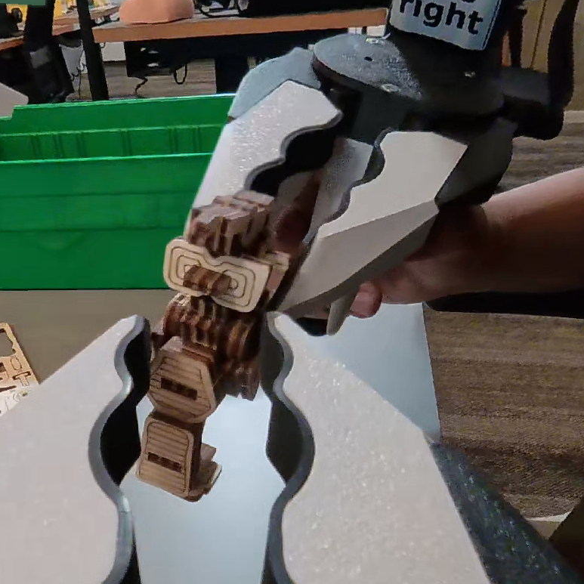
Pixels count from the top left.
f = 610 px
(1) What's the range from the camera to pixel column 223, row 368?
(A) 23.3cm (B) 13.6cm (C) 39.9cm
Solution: B
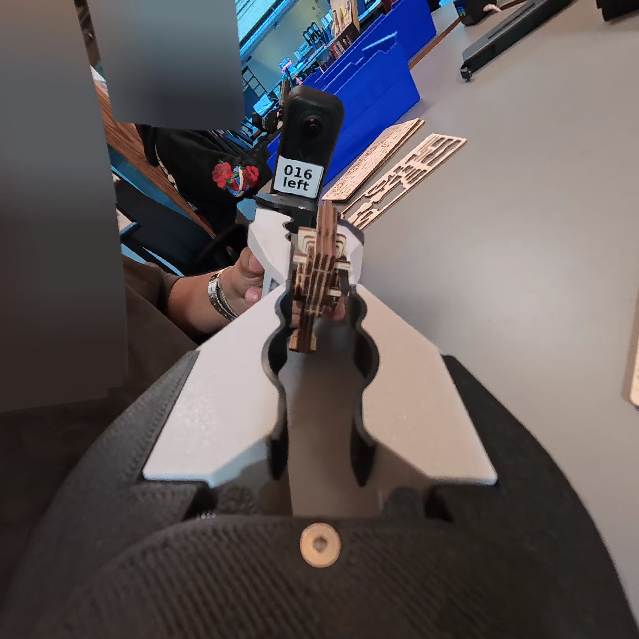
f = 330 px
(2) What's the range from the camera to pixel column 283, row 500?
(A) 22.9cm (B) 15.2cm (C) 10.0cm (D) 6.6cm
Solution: A
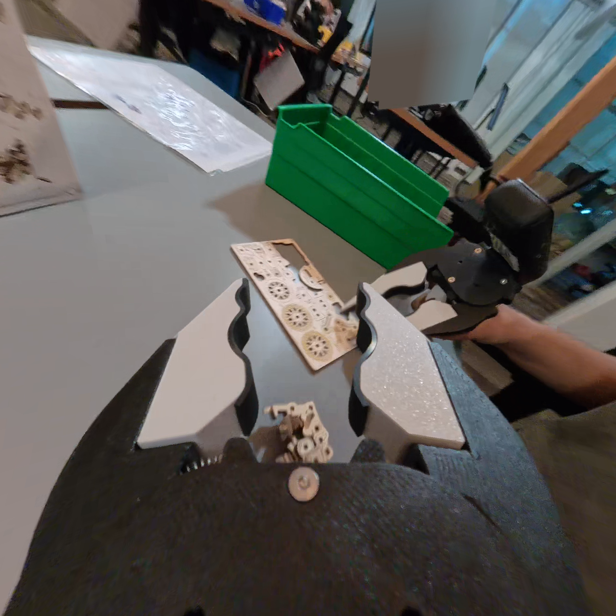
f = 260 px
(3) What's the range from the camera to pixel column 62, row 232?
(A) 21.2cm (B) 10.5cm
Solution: A
